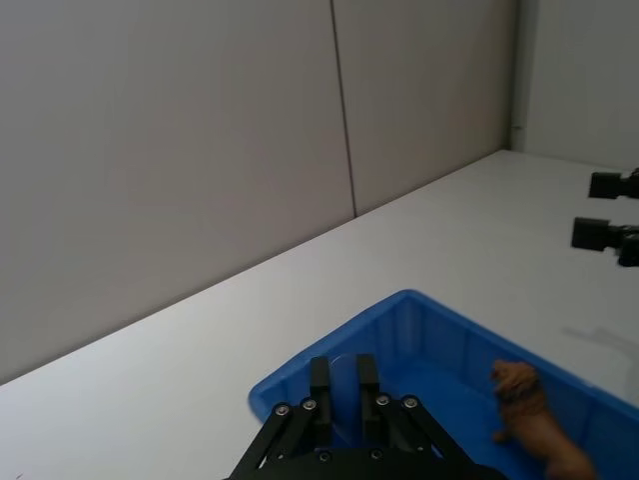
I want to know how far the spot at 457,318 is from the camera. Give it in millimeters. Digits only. 321
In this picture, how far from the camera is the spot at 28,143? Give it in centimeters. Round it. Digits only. 37
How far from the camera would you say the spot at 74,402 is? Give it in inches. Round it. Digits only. 15
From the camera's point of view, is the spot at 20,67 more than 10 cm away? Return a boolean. true
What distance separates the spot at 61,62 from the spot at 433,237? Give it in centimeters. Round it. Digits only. 49
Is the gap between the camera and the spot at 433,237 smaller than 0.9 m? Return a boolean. true
